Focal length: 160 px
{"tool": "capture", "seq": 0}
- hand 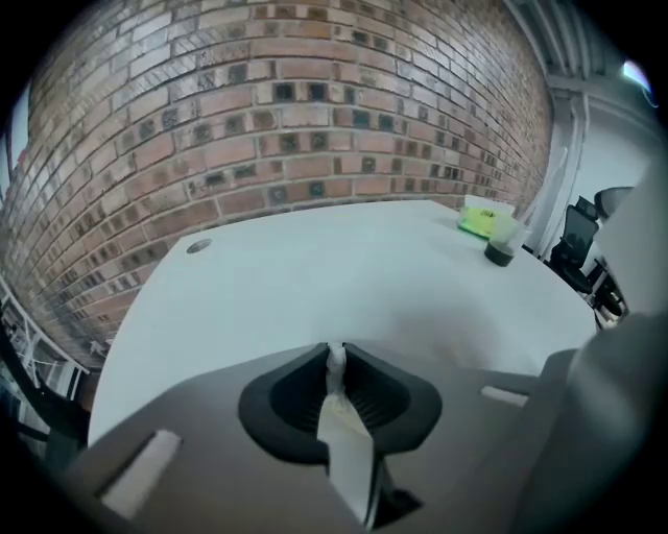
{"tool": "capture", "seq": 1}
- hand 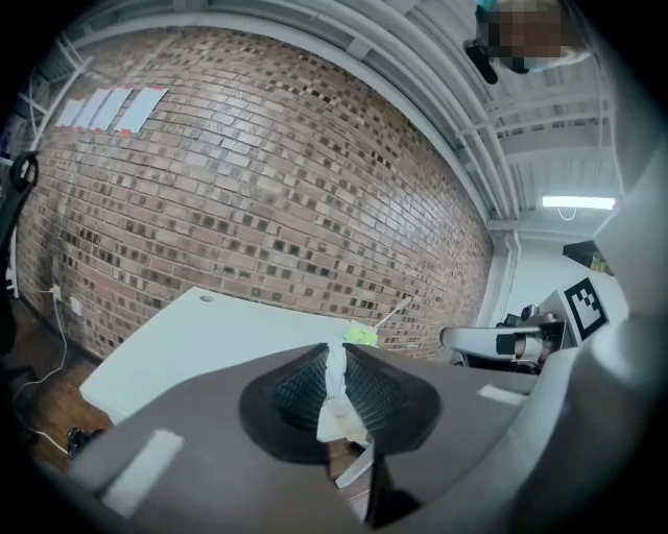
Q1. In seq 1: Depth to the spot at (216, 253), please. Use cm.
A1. 58.0cm

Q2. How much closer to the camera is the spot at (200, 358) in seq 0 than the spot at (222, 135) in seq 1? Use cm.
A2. 38.8cm

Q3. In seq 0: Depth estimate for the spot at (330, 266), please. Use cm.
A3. 20.9cm

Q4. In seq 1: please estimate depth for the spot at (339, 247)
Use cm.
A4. 82.5cm

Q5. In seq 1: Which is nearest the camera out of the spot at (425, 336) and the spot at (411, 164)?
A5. the spot at (411, 164)

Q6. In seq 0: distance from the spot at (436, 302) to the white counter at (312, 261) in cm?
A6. 16.5cm

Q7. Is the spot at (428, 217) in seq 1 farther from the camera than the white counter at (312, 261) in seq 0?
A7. yes

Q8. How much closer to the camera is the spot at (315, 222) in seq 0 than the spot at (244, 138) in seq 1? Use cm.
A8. 21.8cm

